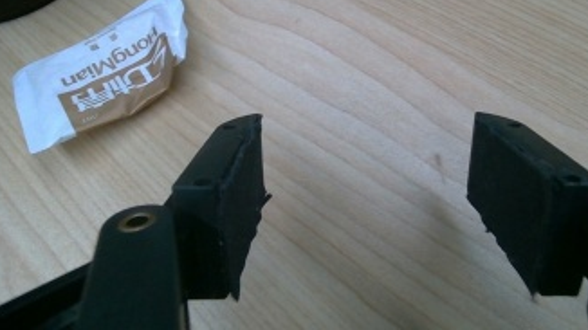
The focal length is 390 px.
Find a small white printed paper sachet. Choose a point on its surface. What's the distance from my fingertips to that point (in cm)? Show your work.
Where the fingertips would meet: at (364, 136), depth ≈ 11.2 cm
Small white printed paper sachet: at (87, 85), depth ≈ 13.8 cm
Ahead = object depth − fingertip depth = 13.8 − 11.2 = 2.6 cm
Right of the fingertips ≈ -9.6 cm
Down from the fingertips ≈ -1.6 cm
Straight-line distance = √(ahead² + right² + down²) = √(2.6² + (-9.6)² + (-1.6)²) = 10.1 cm
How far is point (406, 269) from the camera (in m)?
0.112
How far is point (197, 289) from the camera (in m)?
0.067
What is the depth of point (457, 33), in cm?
15.1
